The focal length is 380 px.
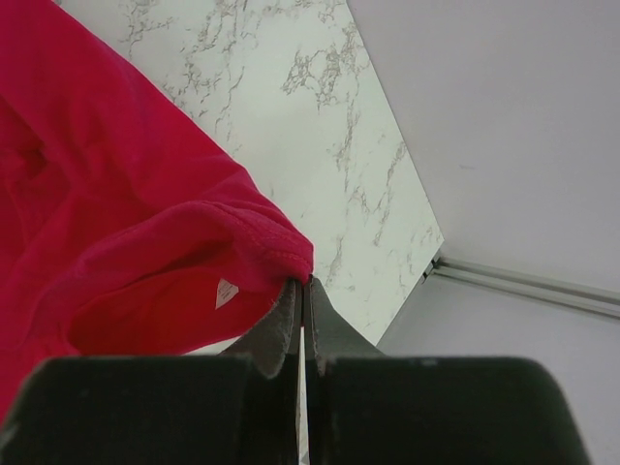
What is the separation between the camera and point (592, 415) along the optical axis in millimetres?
435

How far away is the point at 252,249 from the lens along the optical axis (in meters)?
0.153

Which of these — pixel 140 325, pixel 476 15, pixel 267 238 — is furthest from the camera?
pixel 476 15

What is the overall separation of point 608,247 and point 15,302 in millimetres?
580

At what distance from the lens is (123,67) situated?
0.223 meters

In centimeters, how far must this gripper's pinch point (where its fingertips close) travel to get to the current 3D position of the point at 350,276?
35.3

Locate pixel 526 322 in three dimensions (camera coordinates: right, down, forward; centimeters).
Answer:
(31.8, 12.9, 54.7)

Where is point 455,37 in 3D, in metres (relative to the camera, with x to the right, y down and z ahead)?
(0.151, -0.200, 0.383)

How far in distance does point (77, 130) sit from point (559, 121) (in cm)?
42.5

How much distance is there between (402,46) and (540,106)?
0.523 ft

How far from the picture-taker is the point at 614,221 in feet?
1.384

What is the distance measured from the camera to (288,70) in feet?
1.275

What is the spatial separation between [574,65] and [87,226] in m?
0.416

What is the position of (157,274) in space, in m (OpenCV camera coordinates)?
(-0.087, 0.024, 0.218)

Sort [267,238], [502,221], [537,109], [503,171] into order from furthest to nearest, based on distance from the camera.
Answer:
[502,221] → [503,171] → [537,109] → [267,238]

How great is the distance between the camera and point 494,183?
0.488 meters

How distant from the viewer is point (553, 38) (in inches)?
13.06

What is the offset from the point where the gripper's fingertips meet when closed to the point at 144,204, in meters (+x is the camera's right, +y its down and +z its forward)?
(-0.096, -0.038, 0.078)

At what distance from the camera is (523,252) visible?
1.783 feet

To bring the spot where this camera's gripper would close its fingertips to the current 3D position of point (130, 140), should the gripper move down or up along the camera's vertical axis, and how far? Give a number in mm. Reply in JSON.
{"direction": "up", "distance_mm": 74}

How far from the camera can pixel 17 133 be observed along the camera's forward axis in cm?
22.4

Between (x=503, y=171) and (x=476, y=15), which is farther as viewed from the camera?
(x=503, y=171)

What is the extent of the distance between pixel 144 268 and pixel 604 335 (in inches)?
21.99

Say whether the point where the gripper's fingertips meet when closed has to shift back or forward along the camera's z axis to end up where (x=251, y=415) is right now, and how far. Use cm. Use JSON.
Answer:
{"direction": "back", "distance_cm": 10.8}

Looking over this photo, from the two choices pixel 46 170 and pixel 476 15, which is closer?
pixel 46 170

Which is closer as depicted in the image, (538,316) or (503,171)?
(503,171)

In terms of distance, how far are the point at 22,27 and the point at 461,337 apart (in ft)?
1.993
